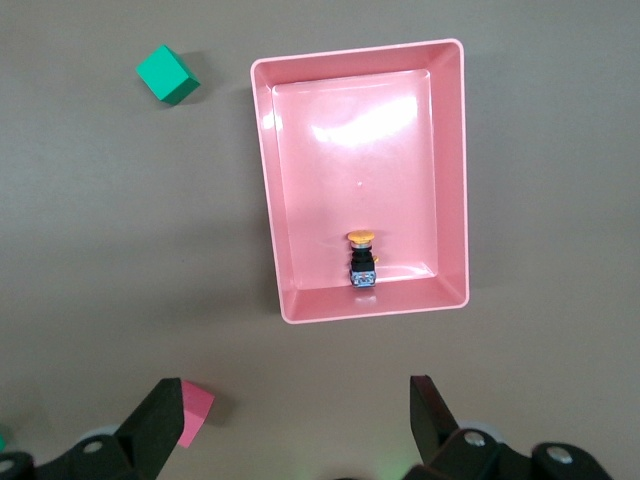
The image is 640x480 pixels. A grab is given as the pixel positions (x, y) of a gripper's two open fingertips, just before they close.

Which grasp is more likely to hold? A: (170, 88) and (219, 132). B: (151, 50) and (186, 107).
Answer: B

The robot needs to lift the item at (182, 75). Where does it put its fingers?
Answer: [[151, 94], [192, 60]]

